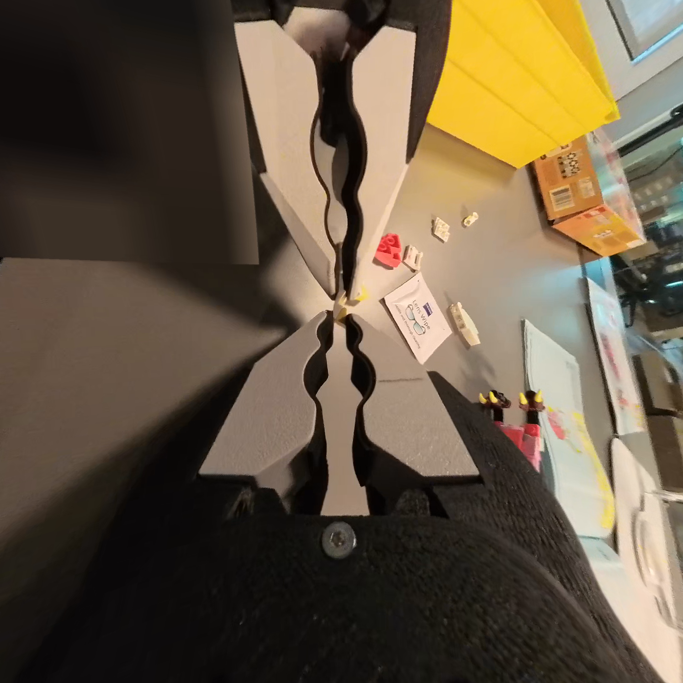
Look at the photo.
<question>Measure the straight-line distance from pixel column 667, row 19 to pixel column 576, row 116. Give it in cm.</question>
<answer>Roughly 345.7 centimetres.</answer>
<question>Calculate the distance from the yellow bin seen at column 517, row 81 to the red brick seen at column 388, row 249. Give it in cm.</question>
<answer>Roughly 20.3 centimetres.</answer>
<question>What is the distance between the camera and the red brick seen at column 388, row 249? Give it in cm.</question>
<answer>Roughly 20.2 centimetres.</answer>
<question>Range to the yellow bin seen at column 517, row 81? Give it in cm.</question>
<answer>Roughly 24.7 centimetres.</answer>
